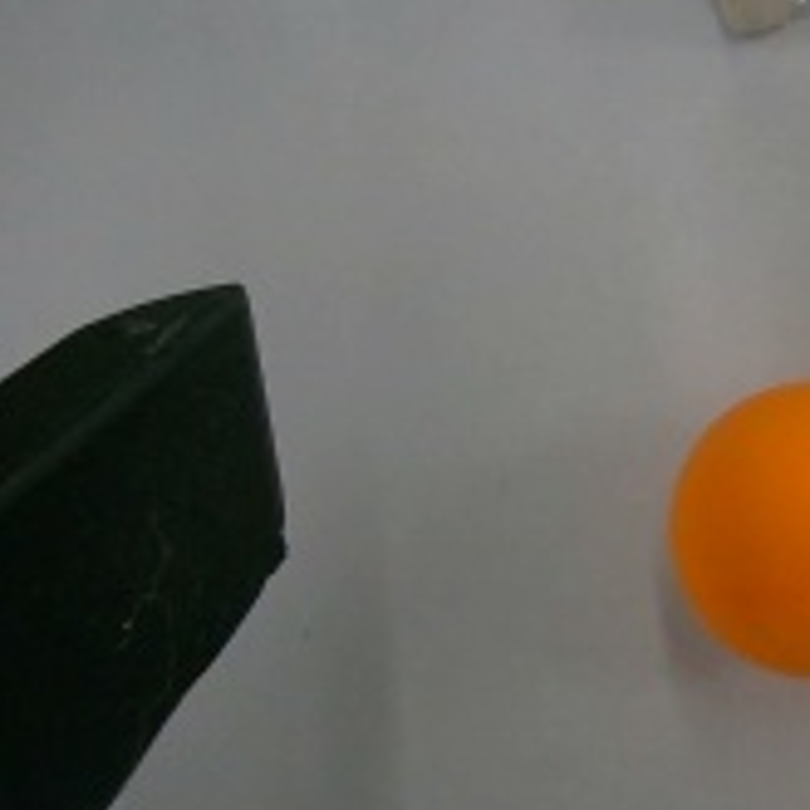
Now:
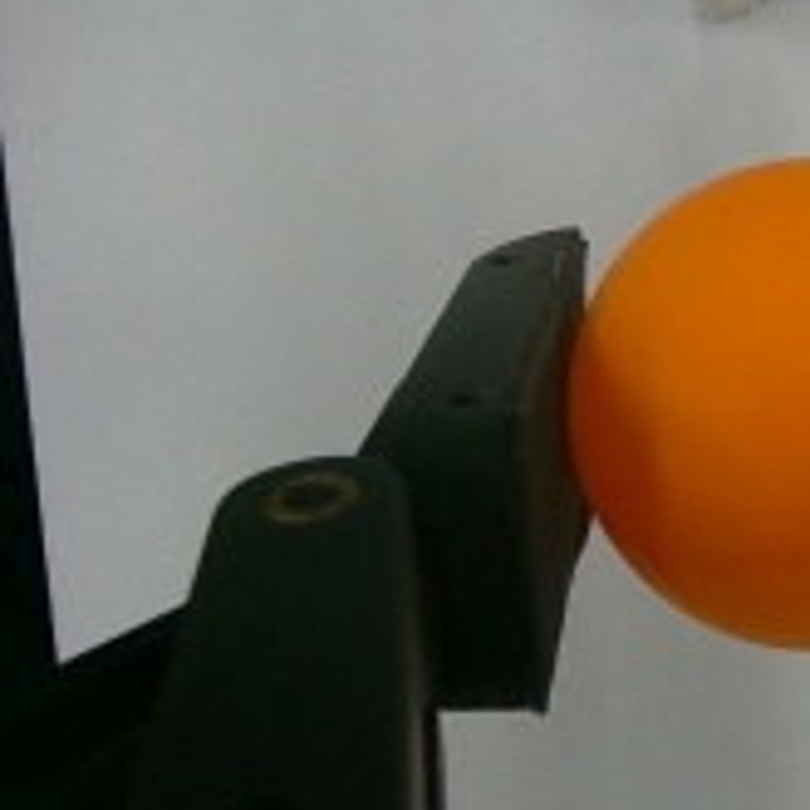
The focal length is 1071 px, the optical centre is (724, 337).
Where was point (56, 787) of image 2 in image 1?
on the gripper
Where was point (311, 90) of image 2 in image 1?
[293, 148]
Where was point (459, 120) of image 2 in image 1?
[460, 163]
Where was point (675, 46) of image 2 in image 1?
[701, 68]
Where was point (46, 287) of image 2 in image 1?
out of view
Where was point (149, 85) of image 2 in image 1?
[109, 160]
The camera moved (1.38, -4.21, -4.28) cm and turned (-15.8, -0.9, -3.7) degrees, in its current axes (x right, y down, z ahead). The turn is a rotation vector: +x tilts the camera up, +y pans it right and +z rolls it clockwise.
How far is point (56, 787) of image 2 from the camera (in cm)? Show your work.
Same point in image 1: it moves with the camera, so can't triangulate
Depth ≈ 6.2 cm
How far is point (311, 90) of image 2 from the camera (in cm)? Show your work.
Same point in image 1: (293, 148)
Lens distortion: small
Corrected for the turn = (293, 148) rotated by (15.8, 0.9, 3.7) degrees = (296, -209)
Disparity in y = -209 - 90 = -299 px
Pixels from centre = -209 - 337 = -546 px
Depth = (focal length * move down - pixels from centre * move ahead) / disparity = (1071 * (-4.21) - (-546) * (-4.28)) / (-299) = (-4508.91 - 2336.88) / (-299) = -6845.79 / (-299) = 22.9 cm
